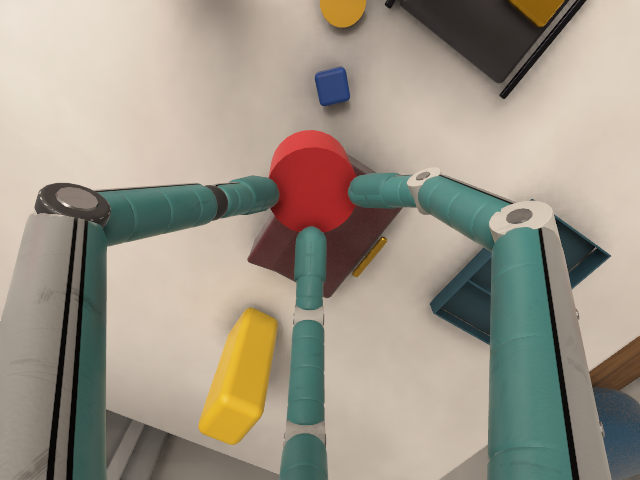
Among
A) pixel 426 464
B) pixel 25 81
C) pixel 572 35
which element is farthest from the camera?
pixel 426 464

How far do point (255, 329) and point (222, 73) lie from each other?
34.6cm

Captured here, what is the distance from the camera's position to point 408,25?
0.405m

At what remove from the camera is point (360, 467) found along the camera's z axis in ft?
2.582

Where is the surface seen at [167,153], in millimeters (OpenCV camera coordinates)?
(-196, -111, 475)

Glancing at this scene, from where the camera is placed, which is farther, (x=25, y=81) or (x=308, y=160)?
(x=25, y=81)

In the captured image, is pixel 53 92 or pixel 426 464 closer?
pixel 53 92

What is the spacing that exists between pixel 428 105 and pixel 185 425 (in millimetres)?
718

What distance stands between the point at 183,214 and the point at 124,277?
1.726ft

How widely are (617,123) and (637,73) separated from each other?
0.056 meters

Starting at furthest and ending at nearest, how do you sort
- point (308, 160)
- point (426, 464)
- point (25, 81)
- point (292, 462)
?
point (426, 464) → point (25, 81) → point (308, 160) → point (292, 462)

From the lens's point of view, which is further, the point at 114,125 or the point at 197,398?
the point at 197,398

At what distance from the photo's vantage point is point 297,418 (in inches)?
5.24

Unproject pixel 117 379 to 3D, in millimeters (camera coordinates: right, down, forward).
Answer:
(-367, 253, 671)

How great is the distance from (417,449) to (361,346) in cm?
30.8

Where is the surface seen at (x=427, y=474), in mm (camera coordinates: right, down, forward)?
(231, 504, 796)

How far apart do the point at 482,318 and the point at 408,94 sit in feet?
1.186

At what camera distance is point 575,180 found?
48.4 centimetres

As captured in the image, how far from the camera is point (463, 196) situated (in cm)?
11.0

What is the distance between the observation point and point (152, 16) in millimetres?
404

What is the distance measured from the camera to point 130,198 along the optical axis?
0.097m

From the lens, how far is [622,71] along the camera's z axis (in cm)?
42.3

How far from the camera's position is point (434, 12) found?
0.390 metres
